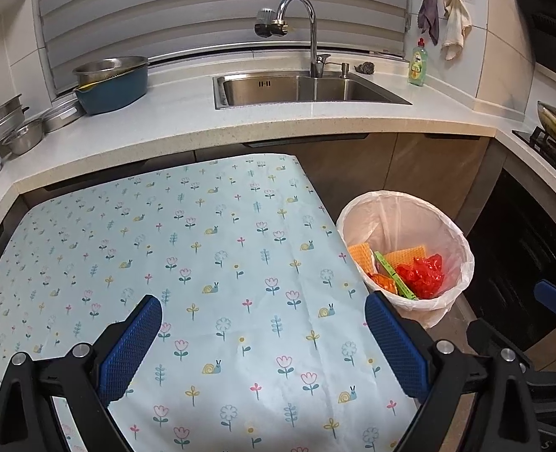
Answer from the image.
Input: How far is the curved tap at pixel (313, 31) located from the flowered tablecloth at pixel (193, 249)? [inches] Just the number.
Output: 33.8
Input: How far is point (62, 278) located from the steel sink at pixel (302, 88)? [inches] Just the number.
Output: 38.0
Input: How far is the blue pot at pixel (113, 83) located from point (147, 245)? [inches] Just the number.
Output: 23.0
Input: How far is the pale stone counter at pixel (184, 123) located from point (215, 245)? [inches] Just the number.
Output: 12.2
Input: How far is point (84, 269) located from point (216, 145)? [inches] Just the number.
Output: 13.4
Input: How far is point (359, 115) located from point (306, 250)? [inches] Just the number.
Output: 14.8
